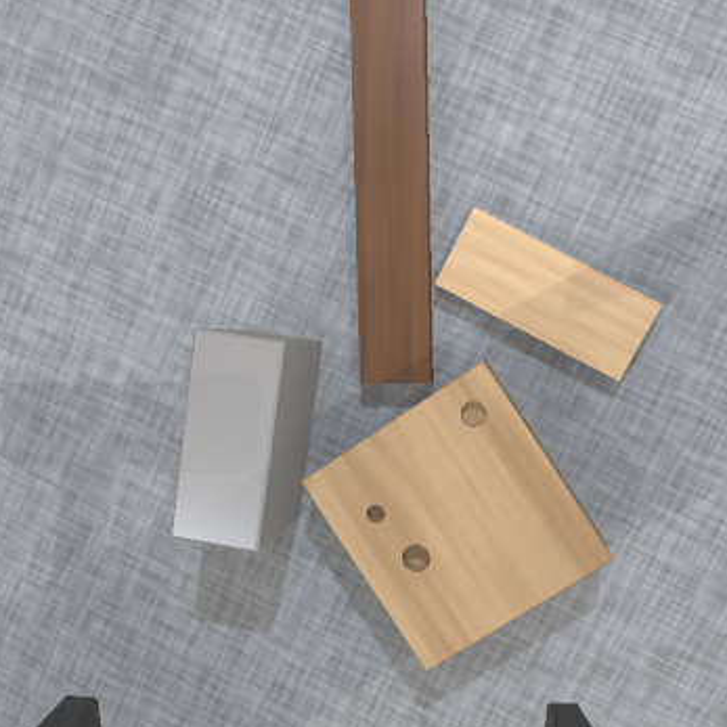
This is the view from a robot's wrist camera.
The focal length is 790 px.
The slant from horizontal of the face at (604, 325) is 0°.
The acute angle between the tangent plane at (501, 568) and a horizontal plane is 0°.
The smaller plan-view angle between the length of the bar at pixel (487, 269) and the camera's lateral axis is 28°.
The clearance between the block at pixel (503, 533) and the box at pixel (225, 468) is 0.5 cm.
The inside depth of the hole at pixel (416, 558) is 0.7 cm.
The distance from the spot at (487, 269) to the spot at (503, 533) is 7.7 cm.
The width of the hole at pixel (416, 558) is 0.8 cm.
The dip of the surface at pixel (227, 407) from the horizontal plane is 0°.
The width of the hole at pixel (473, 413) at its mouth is 0.7 cm.
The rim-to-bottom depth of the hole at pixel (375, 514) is 0.6 cm.
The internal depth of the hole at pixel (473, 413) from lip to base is 0.4 cm.
